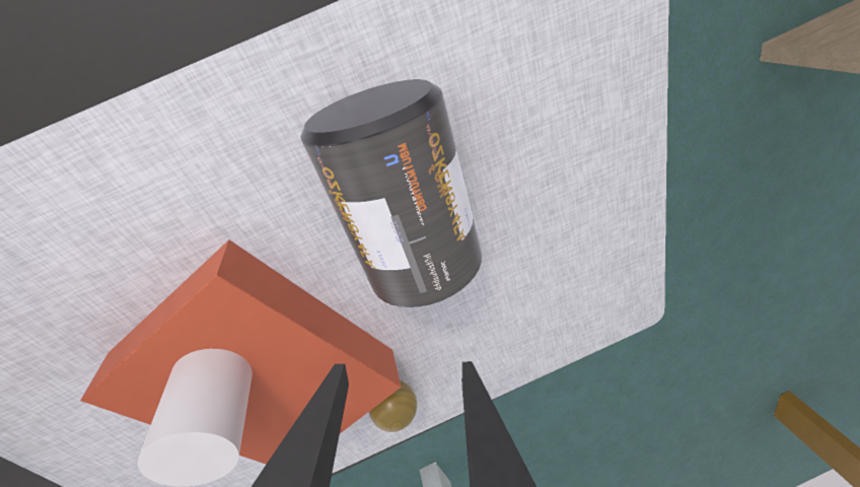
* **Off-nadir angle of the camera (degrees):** 34
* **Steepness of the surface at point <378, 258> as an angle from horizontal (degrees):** 39
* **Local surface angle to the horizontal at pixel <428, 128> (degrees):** 35
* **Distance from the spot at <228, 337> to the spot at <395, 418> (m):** 0.150
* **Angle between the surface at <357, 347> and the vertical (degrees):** 0
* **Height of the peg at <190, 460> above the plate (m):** 0.057
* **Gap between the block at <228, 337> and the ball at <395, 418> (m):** 0.009
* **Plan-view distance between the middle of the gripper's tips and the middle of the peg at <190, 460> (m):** 0.152
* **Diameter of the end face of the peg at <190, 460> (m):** 0.046
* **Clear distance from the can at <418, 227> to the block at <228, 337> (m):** 0.050
